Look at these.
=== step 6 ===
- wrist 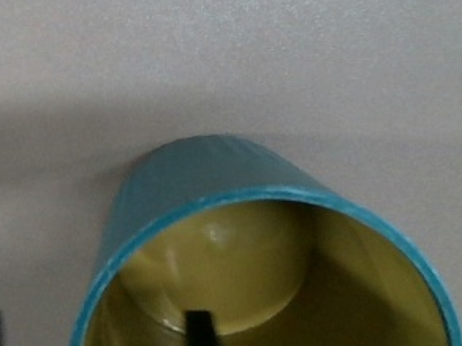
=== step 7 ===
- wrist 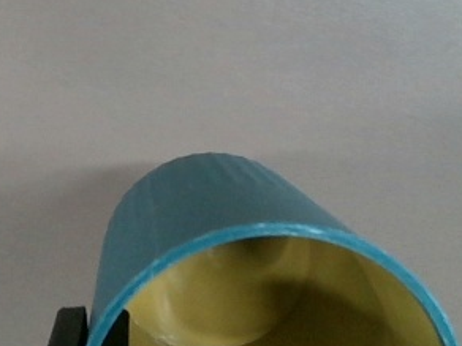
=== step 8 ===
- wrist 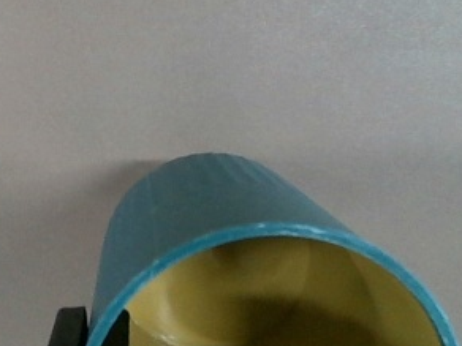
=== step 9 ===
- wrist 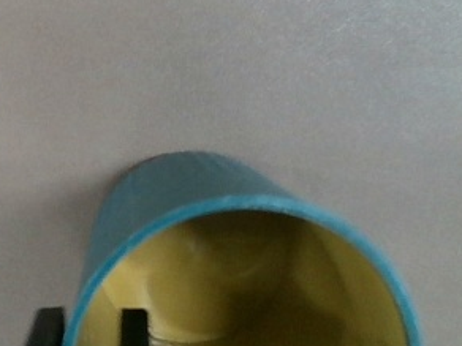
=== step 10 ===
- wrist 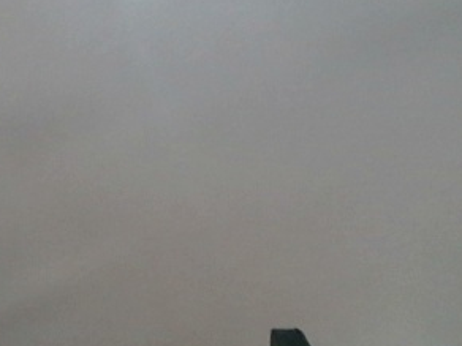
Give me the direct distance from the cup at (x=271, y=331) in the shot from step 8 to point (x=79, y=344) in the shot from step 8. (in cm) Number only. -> 9.3
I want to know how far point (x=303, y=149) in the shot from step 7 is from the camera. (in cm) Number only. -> 29.7
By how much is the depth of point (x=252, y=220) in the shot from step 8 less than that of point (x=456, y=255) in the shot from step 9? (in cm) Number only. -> 12.5
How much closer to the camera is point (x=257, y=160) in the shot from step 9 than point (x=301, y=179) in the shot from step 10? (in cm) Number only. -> 36.4
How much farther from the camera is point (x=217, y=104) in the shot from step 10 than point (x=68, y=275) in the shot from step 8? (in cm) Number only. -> 30.4
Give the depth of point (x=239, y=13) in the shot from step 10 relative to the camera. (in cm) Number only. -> 54.6
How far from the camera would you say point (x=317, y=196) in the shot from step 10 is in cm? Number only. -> 60.7
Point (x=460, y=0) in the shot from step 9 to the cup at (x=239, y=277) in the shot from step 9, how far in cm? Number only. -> 13.0
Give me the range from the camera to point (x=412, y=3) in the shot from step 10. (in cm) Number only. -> 58.6
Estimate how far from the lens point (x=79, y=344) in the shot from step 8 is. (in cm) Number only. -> 14.2
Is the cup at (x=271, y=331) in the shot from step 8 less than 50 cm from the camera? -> yes
